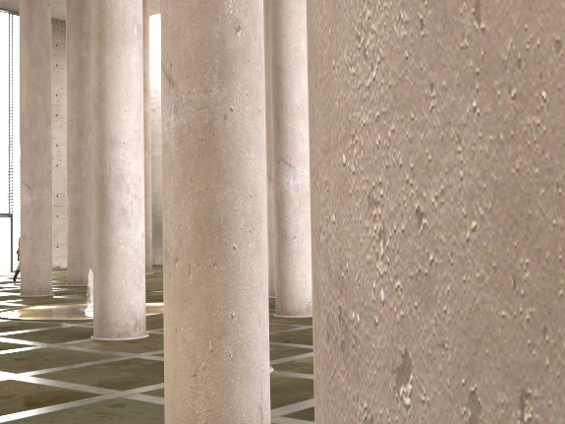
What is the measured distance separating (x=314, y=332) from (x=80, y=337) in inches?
486

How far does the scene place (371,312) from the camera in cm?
148

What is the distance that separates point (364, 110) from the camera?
1.49 m

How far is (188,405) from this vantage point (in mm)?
6310

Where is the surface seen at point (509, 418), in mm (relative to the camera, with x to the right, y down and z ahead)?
(348, 316, 1351)

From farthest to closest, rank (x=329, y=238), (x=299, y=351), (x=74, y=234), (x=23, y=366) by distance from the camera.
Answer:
(x=74, y=234) > (x=299, y=351) > (x=23, y=366) > (x=329, y=238)

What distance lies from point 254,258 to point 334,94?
4898 mm

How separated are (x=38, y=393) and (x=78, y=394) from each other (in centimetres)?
43

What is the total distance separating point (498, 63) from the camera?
1359 millimetres

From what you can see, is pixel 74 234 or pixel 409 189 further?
pixel 74 234

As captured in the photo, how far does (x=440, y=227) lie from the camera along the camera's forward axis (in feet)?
4.58

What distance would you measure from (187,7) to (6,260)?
1185 inches

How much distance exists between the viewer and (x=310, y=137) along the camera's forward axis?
172 centimetres

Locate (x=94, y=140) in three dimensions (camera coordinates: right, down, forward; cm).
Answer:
(-288, -110, 1336)

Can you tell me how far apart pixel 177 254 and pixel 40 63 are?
17.1 m

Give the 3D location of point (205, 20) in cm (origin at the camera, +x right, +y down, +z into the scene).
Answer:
(-56, -140, 631)

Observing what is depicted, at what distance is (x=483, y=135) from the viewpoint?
1.37m

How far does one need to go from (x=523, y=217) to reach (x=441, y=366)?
268 millimetres

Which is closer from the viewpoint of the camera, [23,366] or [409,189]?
[409,189]

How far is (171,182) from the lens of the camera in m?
6.42

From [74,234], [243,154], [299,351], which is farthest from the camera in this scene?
[74,234]

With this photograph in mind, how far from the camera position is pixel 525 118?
1.35 meters

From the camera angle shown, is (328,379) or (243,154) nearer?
(328,379)
